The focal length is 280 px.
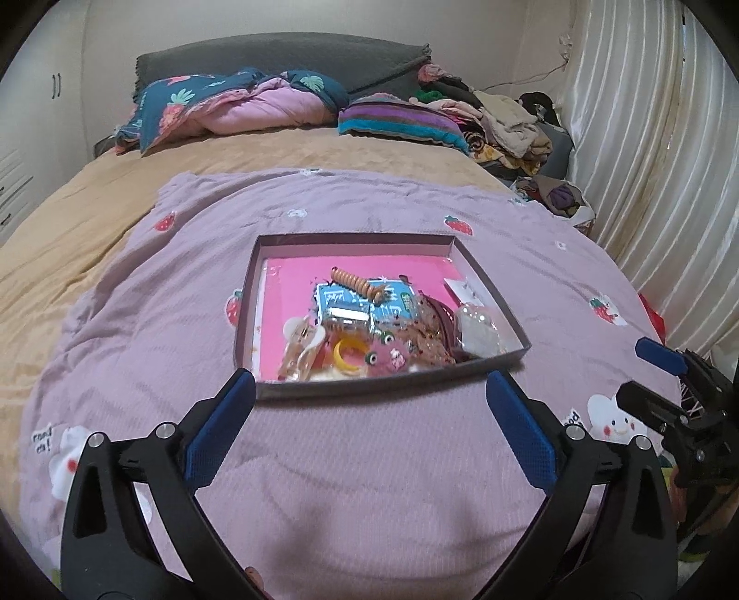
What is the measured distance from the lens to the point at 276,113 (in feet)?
3.319

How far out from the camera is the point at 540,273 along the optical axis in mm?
458

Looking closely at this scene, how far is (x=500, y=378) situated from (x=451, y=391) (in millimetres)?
185

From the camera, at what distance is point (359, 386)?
237 millimetres

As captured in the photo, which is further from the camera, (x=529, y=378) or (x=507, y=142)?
(x=507, y=142)

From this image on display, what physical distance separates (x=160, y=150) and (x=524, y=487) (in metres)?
1.492

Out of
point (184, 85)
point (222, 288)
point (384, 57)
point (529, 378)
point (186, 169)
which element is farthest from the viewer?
point (384, 57)

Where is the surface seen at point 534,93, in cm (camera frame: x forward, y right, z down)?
(150.8, 127.6, -155.0)

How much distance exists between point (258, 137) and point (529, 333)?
3.799ft

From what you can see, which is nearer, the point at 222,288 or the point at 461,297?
the point at 222,288

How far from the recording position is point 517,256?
0.488 m

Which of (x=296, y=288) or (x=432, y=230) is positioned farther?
(x=432, y=230)

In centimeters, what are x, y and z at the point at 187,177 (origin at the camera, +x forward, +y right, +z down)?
(53.3, -43.0, -27.6)

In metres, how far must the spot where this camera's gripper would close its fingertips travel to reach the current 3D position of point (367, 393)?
0.138

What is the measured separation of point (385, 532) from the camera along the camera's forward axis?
162 millimetres

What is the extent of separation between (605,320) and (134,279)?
771mm

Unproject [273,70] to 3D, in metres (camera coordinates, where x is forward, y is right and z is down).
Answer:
(1.388, -0.639, -1.503)

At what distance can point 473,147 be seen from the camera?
4.885 feet

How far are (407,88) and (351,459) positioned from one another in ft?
7.204

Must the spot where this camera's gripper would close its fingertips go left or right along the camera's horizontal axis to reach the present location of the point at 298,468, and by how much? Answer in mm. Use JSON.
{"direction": "left", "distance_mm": 57}

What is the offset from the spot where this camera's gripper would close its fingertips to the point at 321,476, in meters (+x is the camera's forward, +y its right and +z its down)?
(0.064, -0.038, 0.112)

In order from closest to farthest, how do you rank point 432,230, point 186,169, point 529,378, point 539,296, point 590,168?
point 529,378, point 539,296, point 432,230, point 186,169, point 590,168

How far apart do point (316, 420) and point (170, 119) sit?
4.138 ft

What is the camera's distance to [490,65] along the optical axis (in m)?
1.609

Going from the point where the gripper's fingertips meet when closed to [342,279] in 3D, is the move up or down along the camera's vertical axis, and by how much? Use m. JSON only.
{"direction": "up", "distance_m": 0.054}

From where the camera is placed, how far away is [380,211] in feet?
1.748

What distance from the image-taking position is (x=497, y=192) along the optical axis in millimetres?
780
